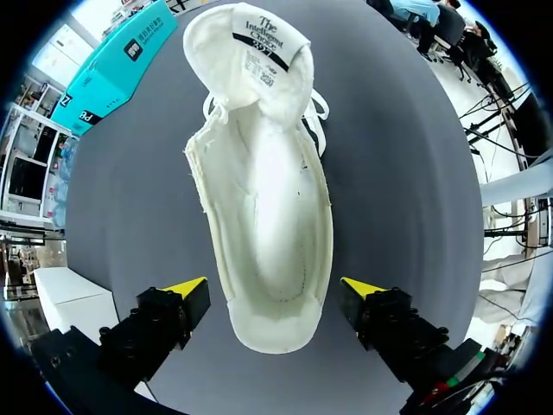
Range to the spot at (402, 283)? Answer: Roughly 16.8 centimetres from the viewpoint.
Determine whether the spot at (294, 363) is located at a distance greater than 8 centimetres from the camera. Answer yes or no. Answer: Yes
How much distance separates the camera from the spot at (197, 316)? Answer: The spot at (197, 316) sits about 8.1 centimetres away.
please estimate depth for the spot at (199, 215) Answer: 20.1 centimetres.
How far from the spot at (416, 116) is the spot at (402, 283)? Answer: roughly 24.0 centimetres
What is the distance between the camera and the spot at (177, 193)? Answer: The spot at (177, 193) sits about 20.8 centimetres away.
Length of the straight line joining the spot at (197, 316) and the spot at (294, 363)? Answer: Close to 17.5 centimetres.
depth from camera for the spot at (174, 183) Answer: Around 21.0 centimetres.
